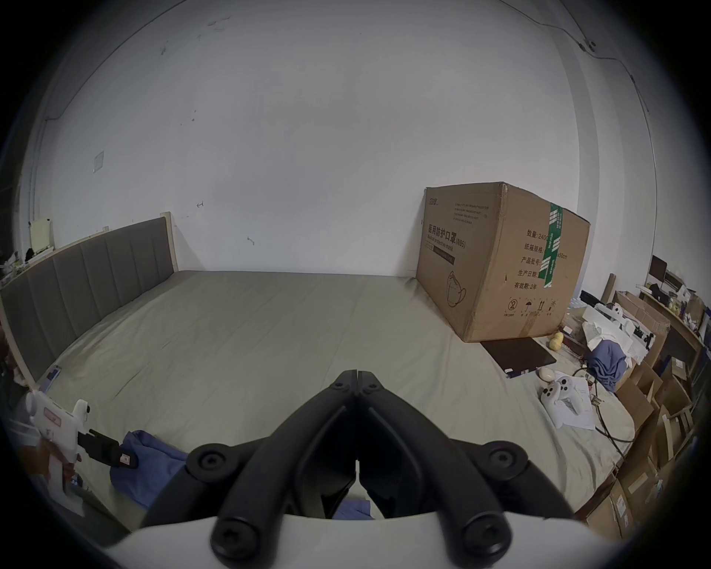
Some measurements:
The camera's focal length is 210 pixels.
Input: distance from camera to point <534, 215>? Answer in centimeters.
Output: Around 44.7 cm.
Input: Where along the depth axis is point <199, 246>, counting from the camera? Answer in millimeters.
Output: Around 1032 mm.
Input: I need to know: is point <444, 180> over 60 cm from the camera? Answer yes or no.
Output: Yes.
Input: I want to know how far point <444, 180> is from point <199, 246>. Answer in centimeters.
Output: Around 145.3 cm.
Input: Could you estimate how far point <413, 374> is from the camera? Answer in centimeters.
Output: Around 47.3 cm.
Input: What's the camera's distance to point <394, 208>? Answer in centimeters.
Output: Around 102.6 cm.
